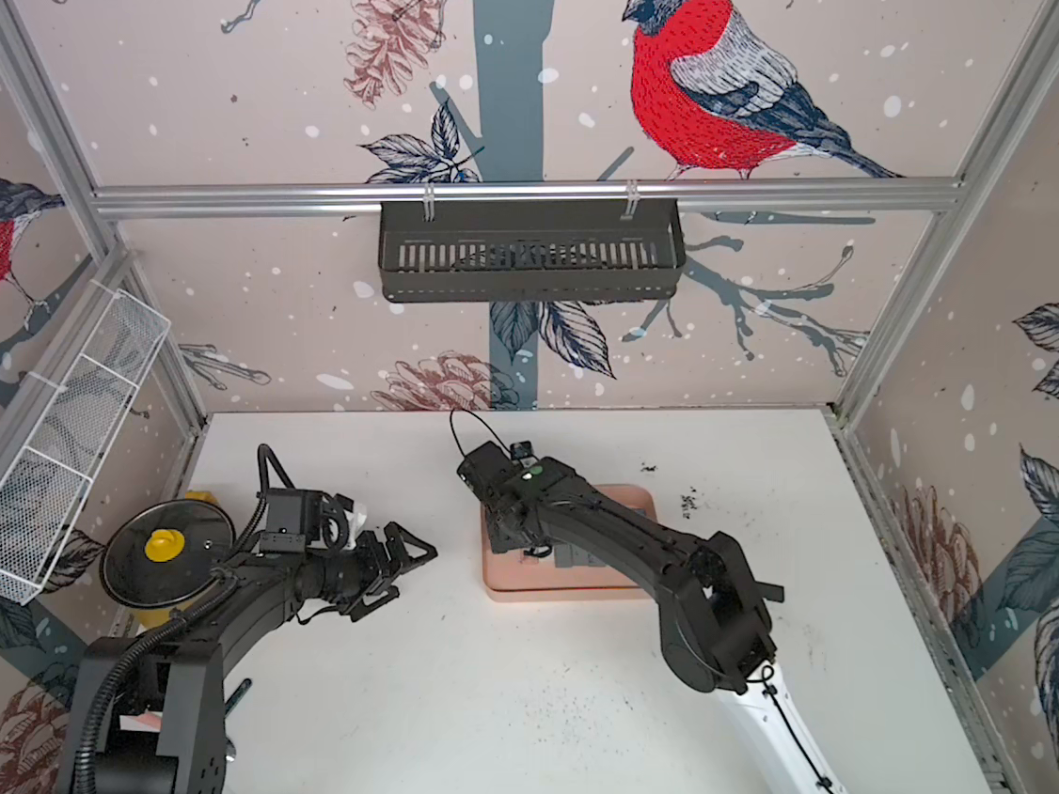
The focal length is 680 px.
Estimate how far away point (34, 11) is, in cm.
77.6
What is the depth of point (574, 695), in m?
0.902
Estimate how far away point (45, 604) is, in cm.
87.2
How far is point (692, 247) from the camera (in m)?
1.032
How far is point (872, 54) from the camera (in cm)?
83.4
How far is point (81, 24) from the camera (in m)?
0.791
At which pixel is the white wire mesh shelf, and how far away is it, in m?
(18, 540), 0.801 m
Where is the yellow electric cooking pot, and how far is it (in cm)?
(160, 556), 88.4 cm
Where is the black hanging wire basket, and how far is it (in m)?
(456, 256), 1.076 m
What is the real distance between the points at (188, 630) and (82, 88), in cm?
74.3
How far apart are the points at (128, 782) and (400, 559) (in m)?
0.390
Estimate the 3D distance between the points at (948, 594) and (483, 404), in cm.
78.9
